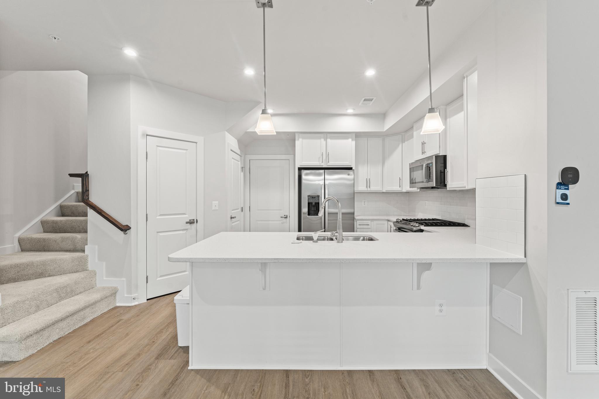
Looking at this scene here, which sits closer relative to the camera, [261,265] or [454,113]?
[261,265]

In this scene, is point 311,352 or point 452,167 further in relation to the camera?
point 452,167

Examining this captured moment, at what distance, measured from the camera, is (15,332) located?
2016mm

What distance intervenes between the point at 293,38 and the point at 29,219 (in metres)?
3.85

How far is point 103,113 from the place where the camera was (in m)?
3.07

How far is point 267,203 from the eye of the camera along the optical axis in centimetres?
526

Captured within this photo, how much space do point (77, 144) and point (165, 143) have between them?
190cm

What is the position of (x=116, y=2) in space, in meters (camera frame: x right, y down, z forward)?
(-1.30, -1.40, 1.93)

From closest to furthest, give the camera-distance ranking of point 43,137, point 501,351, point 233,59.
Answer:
point 501,351 → point 233,59 → point 43,137

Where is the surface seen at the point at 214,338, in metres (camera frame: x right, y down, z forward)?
(-0.58, 0.96, 1.87)

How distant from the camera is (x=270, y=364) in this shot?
1.88 metres

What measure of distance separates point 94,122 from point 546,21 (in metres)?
3.96

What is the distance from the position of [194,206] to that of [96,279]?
1.34 meters

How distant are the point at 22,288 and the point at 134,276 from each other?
0.88 meters

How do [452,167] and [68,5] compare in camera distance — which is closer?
[68,5]

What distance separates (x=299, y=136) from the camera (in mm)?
4602

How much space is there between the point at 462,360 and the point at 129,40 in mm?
3682

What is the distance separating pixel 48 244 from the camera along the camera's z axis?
126 inches

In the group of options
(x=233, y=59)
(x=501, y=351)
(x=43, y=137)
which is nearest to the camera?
(x=501, y=351)

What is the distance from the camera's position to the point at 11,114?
3221mm

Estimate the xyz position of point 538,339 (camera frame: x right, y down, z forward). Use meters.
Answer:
(1.29, 0.76, 1.46)

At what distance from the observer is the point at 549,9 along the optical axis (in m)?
1.40

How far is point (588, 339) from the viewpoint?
1420 mm
